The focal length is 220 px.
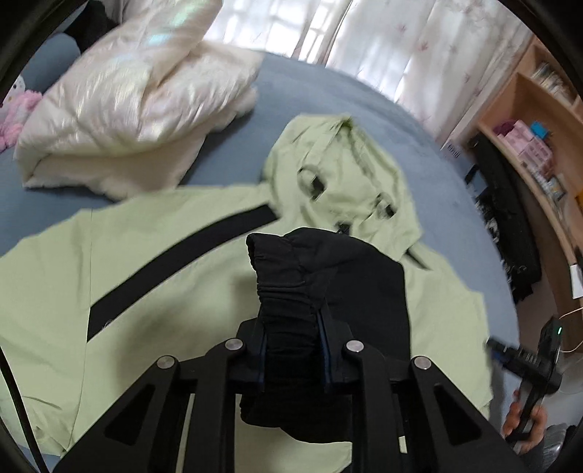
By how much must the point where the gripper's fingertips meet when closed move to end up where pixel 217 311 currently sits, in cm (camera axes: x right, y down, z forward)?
(-5.5, 1.5, 2.9)

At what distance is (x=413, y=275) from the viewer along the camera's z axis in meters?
0.253

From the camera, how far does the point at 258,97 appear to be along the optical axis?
36.5 centimetres

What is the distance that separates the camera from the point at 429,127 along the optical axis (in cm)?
85.6

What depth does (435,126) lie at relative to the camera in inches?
32.93

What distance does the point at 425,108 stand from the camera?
32.07 inches

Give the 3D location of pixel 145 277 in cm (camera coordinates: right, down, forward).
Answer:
(-11.2, 2.4, 14.6)

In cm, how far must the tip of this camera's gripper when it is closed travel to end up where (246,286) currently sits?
5.8

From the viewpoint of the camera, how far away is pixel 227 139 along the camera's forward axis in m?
0.272

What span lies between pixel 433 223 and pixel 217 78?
0.409 meters

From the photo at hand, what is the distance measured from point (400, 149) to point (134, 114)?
550 millimetres

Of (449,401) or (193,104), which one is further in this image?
(193,104)

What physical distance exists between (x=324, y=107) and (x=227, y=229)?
0.412 m

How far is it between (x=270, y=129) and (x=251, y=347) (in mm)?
324

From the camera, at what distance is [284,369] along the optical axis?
93 mm

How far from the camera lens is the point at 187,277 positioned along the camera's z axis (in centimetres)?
16.0

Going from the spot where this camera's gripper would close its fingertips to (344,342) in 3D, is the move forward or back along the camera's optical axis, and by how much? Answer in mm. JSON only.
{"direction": "back", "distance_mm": 46}

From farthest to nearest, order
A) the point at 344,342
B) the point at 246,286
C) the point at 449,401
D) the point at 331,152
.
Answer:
the point at 331,152 > the point at 246,286 > the point at 344,342 > the point at 449,401

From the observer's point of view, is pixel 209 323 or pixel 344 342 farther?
pixel 209 323

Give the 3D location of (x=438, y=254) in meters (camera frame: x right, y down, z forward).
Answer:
(0.238, 0.014, 0.304)

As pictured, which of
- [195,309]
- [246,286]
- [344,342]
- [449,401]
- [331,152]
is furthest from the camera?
[331,152]

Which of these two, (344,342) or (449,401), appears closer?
(449,401)

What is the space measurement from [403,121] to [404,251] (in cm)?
65.5

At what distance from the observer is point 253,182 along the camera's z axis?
24.5 centimetres

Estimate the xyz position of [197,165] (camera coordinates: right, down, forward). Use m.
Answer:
(-0.108, -0.094, 0.232)

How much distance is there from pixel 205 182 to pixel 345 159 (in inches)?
8.24

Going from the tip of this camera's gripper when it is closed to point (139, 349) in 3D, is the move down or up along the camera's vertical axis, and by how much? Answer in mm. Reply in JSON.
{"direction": "down", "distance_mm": 38}
